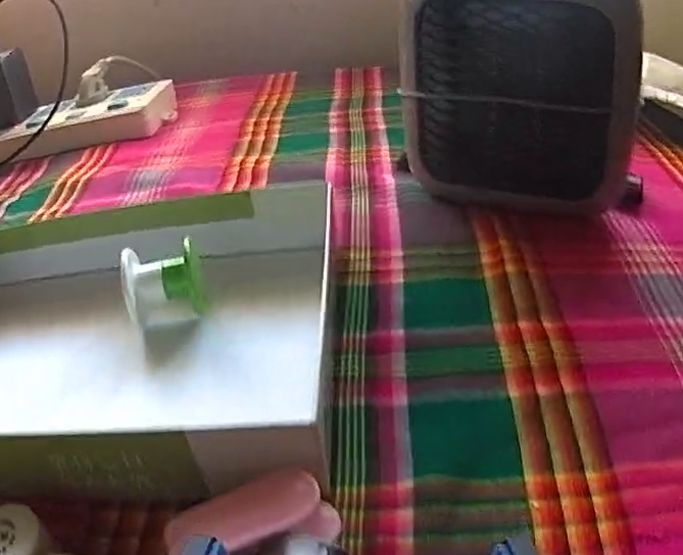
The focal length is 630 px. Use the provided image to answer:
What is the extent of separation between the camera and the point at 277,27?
620 millimetres

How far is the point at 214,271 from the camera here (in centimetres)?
29.5

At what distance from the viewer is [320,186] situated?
0.929 feet

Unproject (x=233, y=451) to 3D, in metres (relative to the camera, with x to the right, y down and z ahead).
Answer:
(-0.031, 0.049, 0.172)

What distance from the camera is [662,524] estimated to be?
0.538 feet

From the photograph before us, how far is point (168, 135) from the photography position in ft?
1.563

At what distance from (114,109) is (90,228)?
0.721 feet

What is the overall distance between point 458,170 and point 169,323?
6.24 inches

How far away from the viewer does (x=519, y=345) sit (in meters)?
0.237

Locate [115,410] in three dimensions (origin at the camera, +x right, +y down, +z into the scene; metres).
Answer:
(-0.087, 0.049, 0.226)

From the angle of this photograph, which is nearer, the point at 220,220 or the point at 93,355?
the point at 93,355

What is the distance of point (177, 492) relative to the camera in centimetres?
18.4

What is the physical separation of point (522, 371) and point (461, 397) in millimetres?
27

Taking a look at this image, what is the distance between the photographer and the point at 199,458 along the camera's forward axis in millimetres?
174

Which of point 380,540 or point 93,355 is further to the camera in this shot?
point 93,355

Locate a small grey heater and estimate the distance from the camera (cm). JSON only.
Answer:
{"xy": [523, 87], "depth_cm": 27.6}

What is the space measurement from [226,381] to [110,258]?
115 millimetres

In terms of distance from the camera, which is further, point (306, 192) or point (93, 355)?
point (306, 192)

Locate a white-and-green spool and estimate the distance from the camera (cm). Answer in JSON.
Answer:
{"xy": [160, 288], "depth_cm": 26.6}
